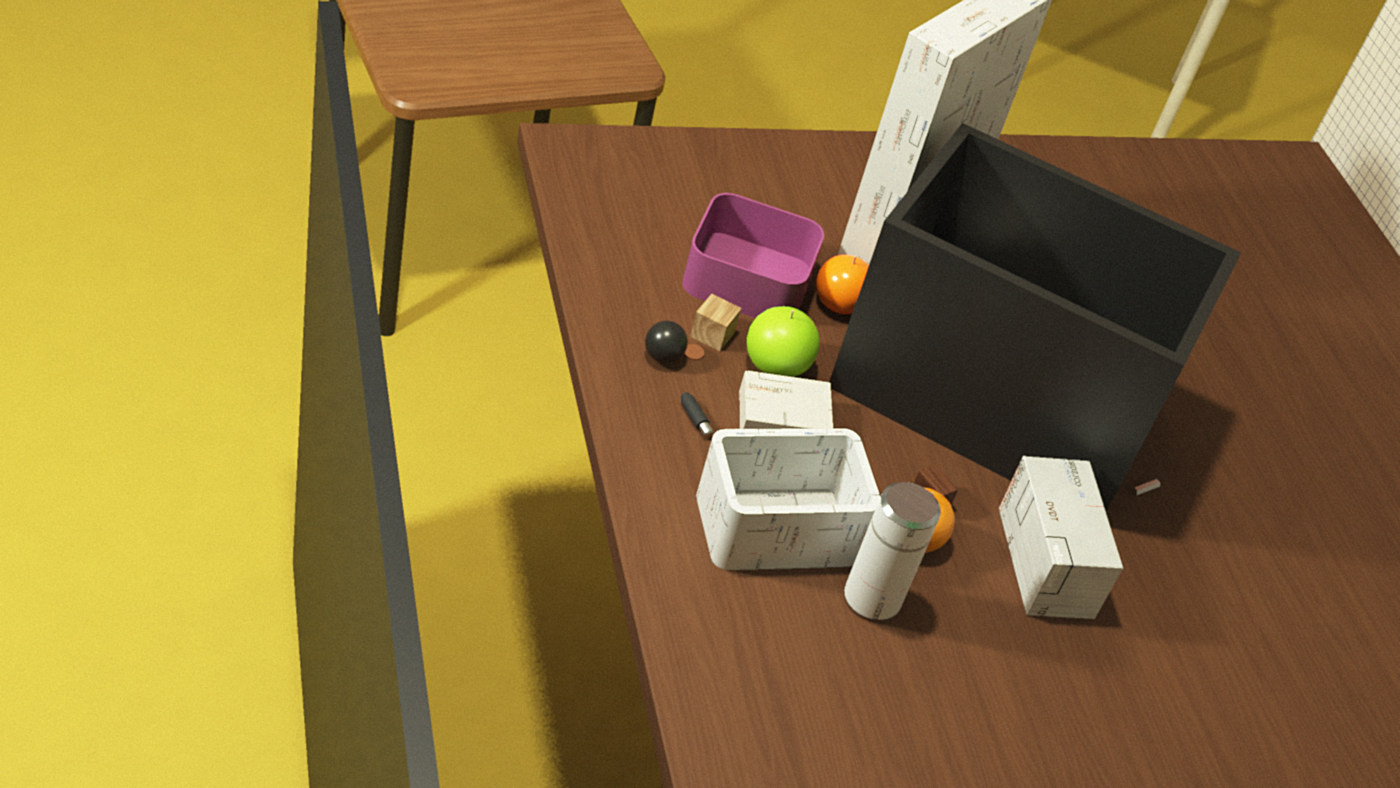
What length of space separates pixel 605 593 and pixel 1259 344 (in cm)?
101.6

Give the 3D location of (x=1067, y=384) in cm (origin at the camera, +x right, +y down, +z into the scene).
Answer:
(34.1, -0.9, 163.9)

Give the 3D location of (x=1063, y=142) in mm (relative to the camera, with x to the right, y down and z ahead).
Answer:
(448, -310, 2176)

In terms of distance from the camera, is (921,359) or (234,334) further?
(234,334)

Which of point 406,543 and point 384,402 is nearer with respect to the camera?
point 406,543

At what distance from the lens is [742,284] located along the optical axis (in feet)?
5.95

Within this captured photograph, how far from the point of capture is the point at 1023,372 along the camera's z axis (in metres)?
1.66

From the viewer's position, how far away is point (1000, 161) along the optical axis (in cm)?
176.0

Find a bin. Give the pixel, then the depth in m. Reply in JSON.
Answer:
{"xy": [752, 255], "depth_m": 1.904}

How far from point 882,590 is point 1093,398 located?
27.8 centimetres

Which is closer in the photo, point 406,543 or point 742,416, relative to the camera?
point 406,543

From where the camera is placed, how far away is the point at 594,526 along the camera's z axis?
2.63 meters

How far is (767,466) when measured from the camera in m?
1.64

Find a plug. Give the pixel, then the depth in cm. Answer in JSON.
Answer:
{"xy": [696, 414], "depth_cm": 170.3}

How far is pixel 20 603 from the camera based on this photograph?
2.35m

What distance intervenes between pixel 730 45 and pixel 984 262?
2089 millimetres

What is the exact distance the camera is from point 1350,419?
1906mm

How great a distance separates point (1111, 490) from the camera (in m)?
1.69

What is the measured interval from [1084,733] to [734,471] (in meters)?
0.39
